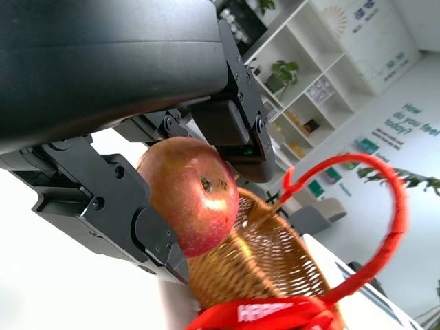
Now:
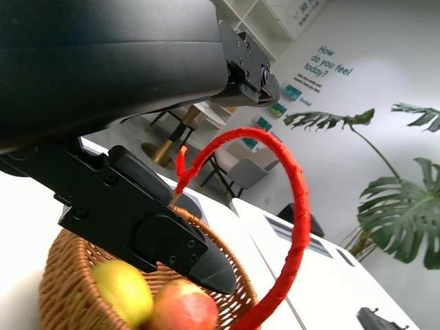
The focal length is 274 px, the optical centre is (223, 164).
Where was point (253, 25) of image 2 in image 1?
[335, 77]
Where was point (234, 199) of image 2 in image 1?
[305, 234]
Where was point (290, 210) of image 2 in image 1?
[353, 267]
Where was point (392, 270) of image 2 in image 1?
out of view
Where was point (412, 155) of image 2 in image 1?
out of view
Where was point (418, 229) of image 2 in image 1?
out of view
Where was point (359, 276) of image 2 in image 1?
out of view
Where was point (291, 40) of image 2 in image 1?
[373, 94]
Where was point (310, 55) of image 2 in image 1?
[393, 111]
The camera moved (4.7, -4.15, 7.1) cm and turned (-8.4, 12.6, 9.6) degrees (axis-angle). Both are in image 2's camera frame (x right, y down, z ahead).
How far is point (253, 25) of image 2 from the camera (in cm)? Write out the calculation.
Same point in image 1: (335, 77)
Lens distortion: small
With the camera's turn undone = (335, 77) rotated by (8.4, -12.6, -9.6) degrees = (255, 24)
Shift in x = 255 − 253 = 2 px, too small to triangulate
Estimated depth ≈ 374.1 cm
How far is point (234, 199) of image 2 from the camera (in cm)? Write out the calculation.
Same point in image 1: (305, 234)
Lens distortion: small
With the camera's turn undone = (305, 234) rotated by (8.4, -12.6, -9.6) degrees = (248, 182)
Shift in y = 182 − 199 = -17 px
Pixels from centre = 182 − 164 = 18 px
Depth = (focal length × move down − pixels from centre × move ahead) ÷ shift = (274 × (-4.15) − 18 × 7.1) ÷ (-17) = (-1137.1 − 127.8) ÷ (-17) = -1264.9 ÷ (-17) = 74.4 cm
